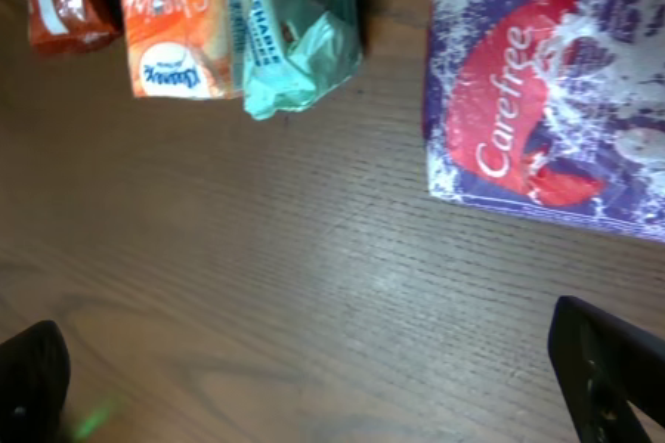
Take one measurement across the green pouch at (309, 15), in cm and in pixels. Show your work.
True size ≈ 5.2 cm
Opposite edges: (231, 15), (356, 15)
Apparent size = 356 − 231 = 125 px
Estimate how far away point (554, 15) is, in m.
0.116
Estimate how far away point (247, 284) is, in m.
0.260
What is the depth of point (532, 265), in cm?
19.2
